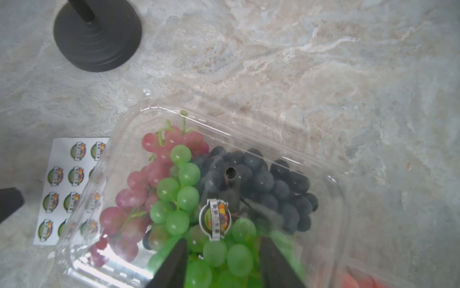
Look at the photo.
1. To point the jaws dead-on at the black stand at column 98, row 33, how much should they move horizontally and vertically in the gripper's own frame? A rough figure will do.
169 mm left / 125 mm up
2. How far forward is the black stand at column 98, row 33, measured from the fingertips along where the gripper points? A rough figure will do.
195 mm
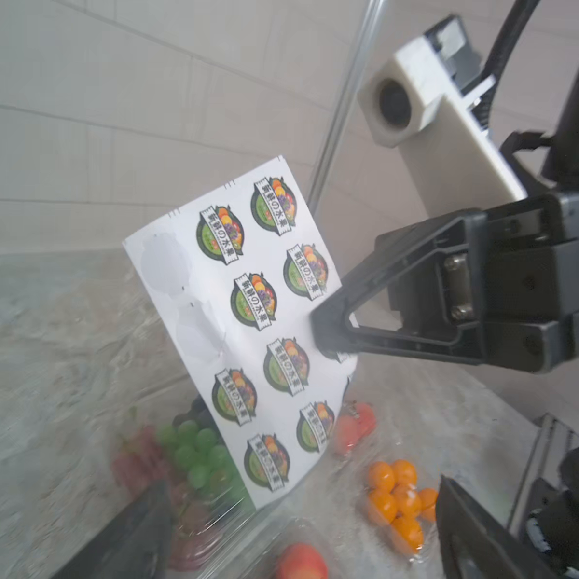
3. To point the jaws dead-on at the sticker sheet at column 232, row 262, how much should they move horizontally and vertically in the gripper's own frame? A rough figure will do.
32 mm left / 39 mm up
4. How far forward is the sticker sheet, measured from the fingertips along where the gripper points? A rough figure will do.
72 mm
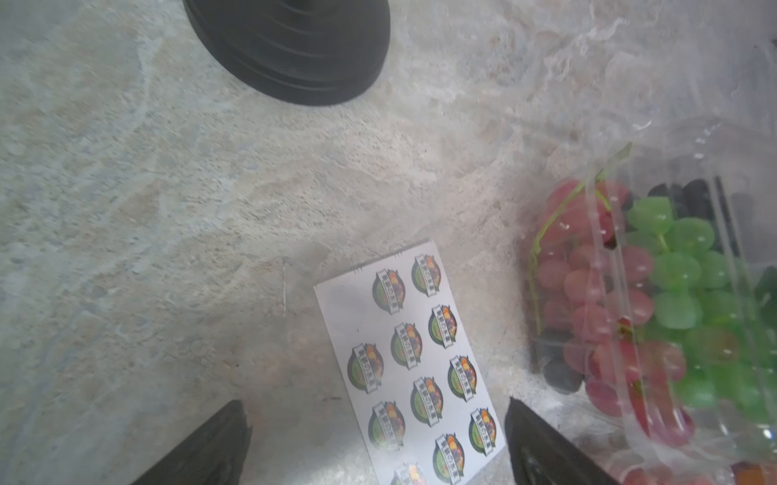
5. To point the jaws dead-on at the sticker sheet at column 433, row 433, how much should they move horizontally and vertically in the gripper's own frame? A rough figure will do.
29 mm right / 52 mm down
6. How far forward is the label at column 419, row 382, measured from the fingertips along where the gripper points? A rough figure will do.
36 mm
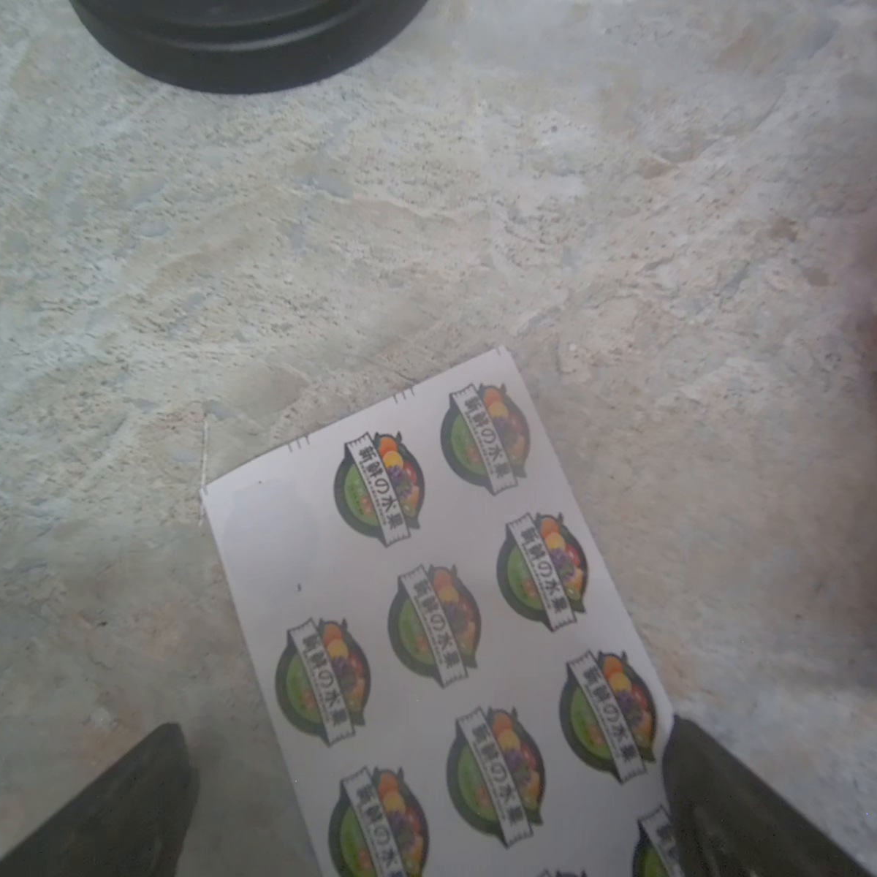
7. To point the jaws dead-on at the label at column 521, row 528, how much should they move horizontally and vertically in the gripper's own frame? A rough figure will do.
20 mm right / 29 mm up
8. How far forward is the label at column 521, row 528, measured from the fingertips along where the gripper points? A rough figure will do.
24 mm
